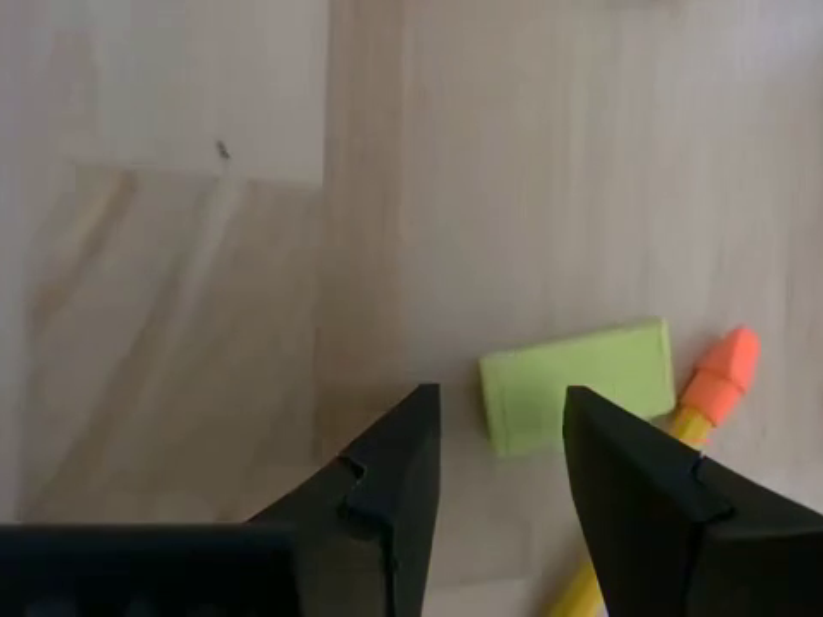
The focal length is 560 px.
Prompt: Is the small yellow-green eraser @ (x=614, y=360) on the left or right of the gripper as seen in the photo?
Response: right

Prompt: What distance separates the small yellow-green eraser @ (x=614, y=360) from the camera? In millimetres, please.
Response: ~119mm

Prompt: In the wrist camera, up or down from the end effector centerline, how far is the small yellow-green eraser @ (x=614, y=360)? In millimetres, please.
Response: up by 4mm

